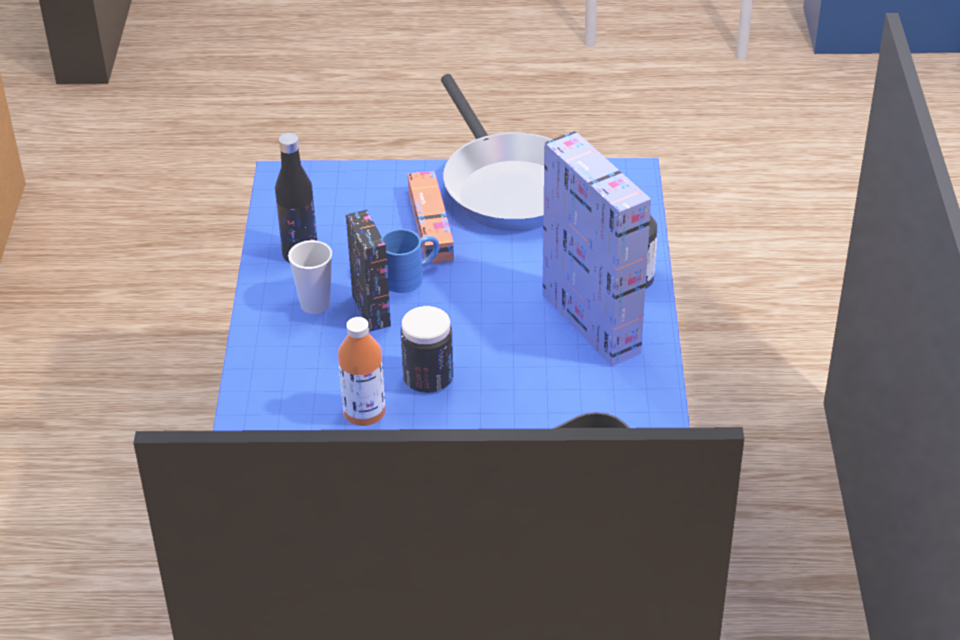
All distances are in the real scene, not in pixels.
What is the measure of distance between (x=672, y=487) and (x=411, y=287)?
2.663 feet

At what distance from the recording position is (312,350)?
9.039ft

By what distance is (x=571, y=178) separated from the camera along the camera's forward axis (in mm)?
2609

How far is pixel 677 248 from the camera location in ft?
12.765

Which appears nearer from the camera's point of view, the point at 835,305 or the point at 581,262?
the point at 581,262

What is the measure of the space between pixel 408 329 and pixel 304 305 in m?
0.261

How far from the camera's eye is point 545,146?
8.679 ft

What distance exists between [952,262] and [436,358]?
75.1cm

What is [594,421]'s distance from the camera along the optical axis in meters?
2.585

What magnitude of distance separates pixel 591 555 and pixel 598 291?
21.33 inches

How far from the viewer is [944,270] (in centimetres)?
255.2

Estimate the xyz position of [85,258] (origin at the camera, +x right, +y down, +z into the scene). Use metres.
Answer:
(-0.861, -0.134, 3.893)

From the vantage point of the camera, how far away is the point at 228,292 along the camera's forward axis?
12.474 feet

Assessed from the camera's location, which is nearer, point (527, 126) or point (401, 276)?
point (401, 276)

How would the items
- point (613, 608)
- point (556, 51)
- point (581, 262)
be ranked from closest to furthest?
point (613, 608) < point (581, 262) < point (556, 51)

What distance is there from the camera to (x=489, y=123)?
4248mm

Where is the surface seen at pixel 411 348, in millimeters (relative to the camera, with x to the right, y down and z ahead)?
(-101, 42, 2622)

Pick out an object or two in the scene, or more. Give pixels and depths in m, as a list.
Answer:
- mug [406, 259]: 2.809 m
- box [595, 246]: 2.621 m
